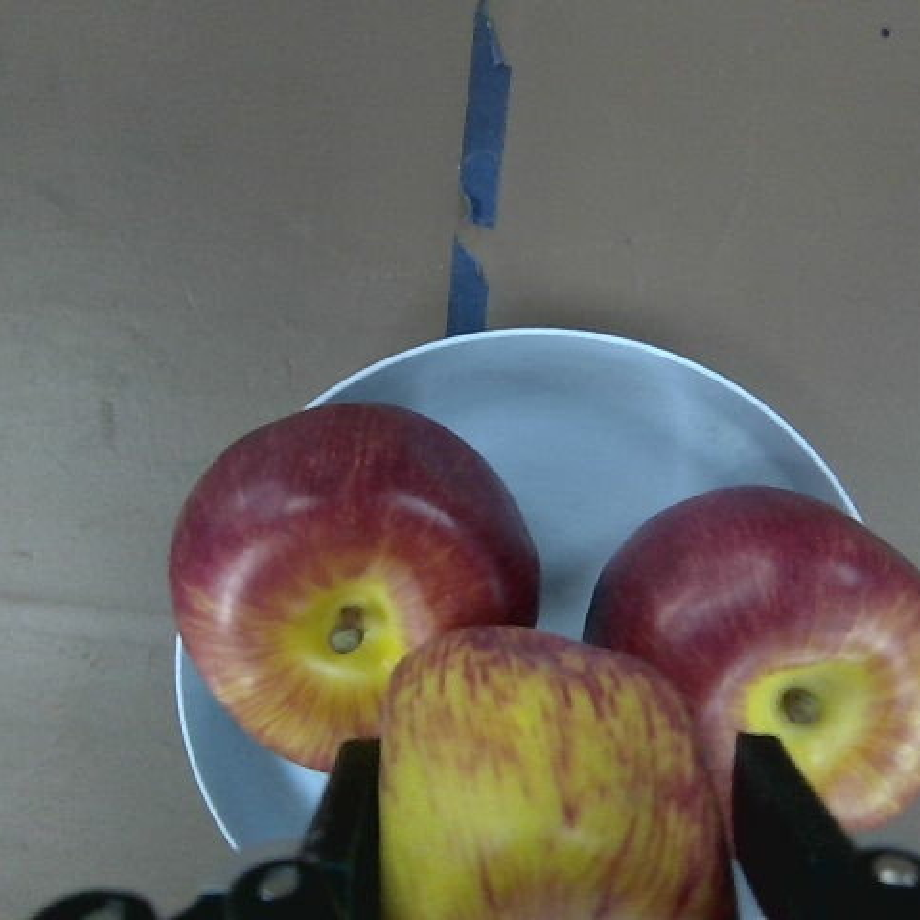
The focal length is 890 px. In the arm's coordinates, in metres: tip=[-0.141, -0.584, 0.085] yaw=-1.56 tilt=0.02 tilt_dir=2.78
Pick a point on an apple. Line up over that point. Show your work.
Apple: at (345, 535)
Spot straight below the gripper: (558, 783)
Gap right in the picture: about -0.039 m
Gap up in the picture: about 0.043 m
Picture right, in the arm's axes = (cos(yaw), sin(yaw)) = (cos(-1.56), sin(-1.56)) = (0.011, -1.000)
Picture up, in the arm's axes = (-sin(yaw), cos(yaw)) = (1.000, 0.011)
Move = gap right * picture right + gap up * picture up = -0.039 * (0.011, -1.000) + 0.043 * (1.000, 0.011) = (0.043, 0.039) m
Goal = tip + move = (-0.141, -0.584) + (0.043, 0.039) = (-0.098, -0.545) m
Length of the move = sqrt(0.043^2 + 0.039^2) = 0.058 m
Lined up to begin with (within 0.02 m)? 0.058 >= 0.02, so no
